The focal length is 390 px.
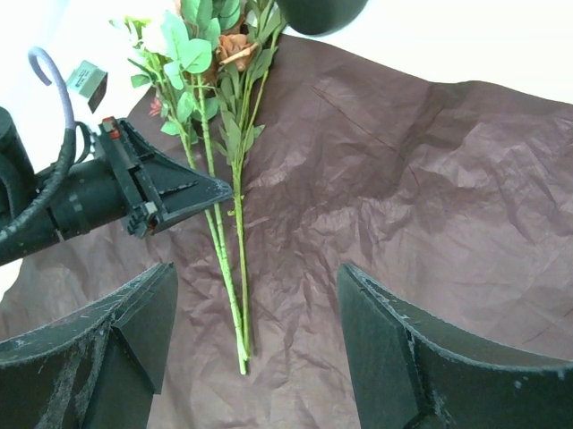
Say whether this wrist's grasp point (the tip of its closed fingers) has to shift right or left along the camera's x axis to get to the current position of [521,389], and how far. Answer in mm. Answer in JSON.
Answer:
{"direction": "right", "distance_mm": 41}

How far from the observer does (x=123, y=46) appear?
58.5cm

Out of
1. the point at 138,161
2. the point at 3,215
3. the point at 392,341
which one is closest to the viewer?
the point at 392,341

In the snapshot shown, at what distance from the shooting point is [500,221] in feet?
0.95

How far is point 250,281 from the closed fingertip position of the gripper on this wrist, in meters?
0.23

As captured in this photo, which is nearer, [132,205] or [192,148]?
[132,205]

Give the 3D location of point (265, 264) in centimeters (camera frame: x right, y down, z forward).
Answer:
(-2.1, 4.9, 37.6)

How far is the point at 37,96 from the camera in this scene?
0.66 metres

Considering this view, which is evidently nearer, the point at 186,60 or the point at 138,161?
the point at 138,161

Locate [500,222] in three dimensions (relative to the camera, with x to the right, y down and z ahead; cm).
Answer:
(15.5, 0.6, 28.9)

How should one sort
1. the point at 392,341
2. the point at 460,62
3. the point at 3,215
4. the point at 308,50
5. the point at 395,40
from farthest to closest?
1. the point at 308,50
2. the point at 395,40
3. the point at 460,62
4. the point at 3,215
5. the point at 392,341

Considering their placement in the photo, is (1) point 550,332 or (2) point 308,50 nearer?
(1) point 550,332

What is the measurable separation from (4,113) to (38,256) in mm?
315

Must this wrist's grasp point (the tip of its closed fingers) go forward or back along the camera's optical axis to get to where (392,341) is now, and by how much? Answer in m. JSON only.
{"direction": "back", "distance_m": 0.061}

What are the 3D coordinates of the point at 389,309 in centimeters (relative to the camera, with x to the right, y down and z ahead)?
(2.5, 2.4, 9.8)

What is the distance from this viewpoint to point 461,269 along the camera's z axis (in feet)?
0.98

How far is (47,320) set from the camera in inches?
18.55

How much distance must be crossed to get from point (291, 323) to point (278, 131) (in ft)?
0.65

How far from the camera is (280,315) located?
13.98 inches

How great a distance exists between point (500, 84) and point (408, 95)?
7.4 cm

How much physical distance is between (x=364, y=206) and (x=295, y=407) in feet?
0.59

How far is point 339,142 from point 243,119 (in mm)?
115

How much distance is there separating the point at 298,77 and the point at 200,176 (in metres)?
0.16

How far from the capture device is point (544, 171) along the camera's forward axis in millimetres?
280

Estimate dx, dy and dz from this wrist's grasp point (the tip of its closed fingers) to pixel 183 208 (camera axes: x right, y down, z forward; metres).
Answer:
(-0.078, -0.027, 0.187)

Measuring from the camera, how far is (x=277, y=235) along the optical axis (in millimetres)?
379

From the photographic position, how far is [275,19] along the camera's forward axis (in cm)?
44.4
